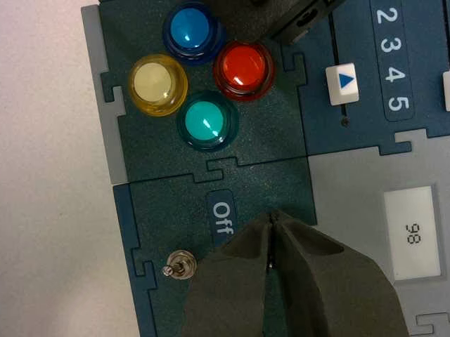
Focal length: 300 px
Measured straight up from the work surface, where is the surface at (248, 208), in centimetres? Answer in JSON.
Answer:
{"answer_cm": 8.6}
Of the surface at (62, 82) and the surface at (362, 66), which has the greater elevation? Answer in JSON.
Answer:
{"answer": "surface at (362, 66)"}
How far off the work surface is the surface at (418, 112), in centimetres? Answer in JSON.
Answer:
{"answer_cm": 8.5}
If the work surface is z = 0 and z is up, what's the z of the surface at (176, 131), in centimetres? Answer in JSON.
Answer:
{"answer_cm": 8.6}
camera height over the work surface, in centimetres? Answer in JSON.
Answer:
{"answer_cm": 24.5}
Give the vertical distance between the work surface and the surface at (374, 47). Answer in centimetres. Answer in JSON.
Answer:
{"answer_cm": 8.6}
